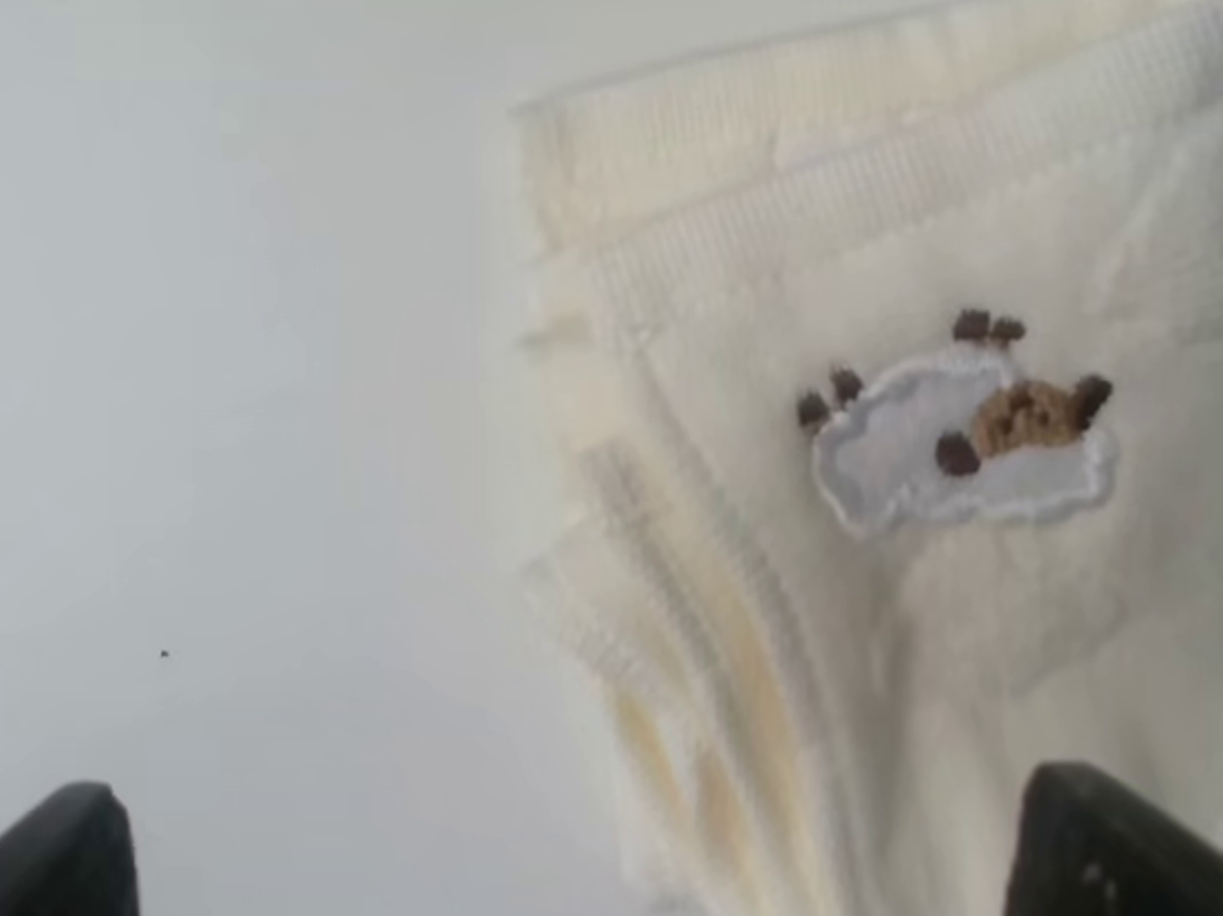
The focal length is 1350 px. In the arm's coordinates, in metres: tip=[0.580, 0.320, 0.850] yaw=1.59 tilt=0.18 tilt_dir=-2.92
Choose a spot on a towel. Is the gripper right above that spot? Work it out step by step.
Towel: at (876, 354)
Going straight down, the gripper lands at: (559, 518)
Offset right in the picture: about 0.052 m
Offset up in the picture: about 0.029 m
Picture right, in the arm's axes = (cos(yaw), sin(yaw)) = (cos(1.59), sin(1.59)) = (-0.019, 1.000)
Picture up, in the arm's axes = (-sin(yaw), cos(yaw)) = (-1.000, -0.019)
Move = offset right * picture right + offset up * picture up = 0.052 * (-0.019, 1.000) + 0.029 * (-1.000, -0.019) = (-0.030, 0.051) m
Target = tip + move = (0.580, 0.320) + (-0.030, 0.051) = (0.550, 0.371) m
Distance to move = sqrt((-0.030)^2 + 0.051^2) = 0.059 m
Lined up (within 0.02 m)? 0.059 >= 0.02, so no
